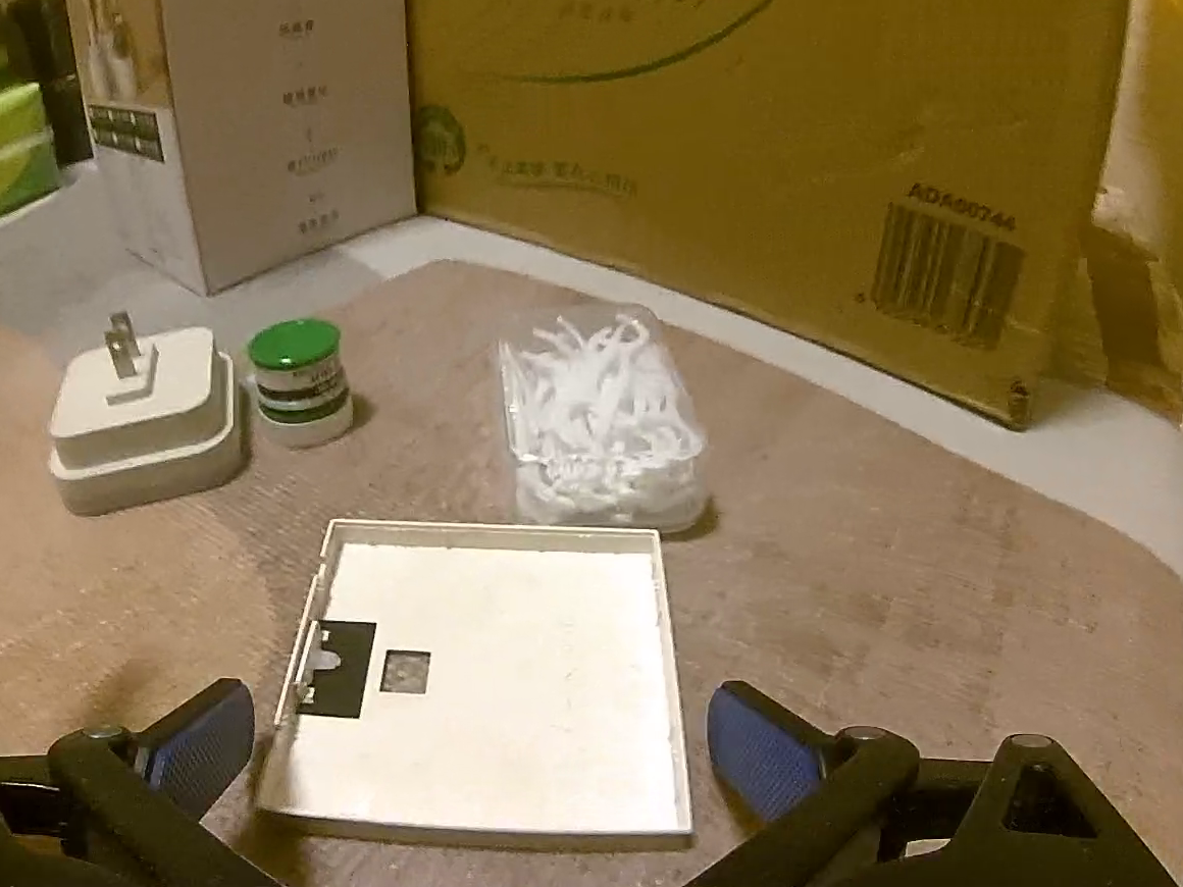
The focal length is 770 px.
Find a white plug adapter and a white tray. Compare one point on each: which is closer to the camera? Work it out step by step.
White plug adapter: pixel (146, 415), depth: about 21.2 cm
White tray: pixel (543, 728), depth: about 16.4 cm
Compare the depths: 16.4 < 21.2
Closer to the camera: white tray
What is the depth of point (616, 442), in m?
0.203
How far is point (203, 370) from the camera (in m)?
0.228
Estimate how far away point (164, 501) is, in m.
0.223
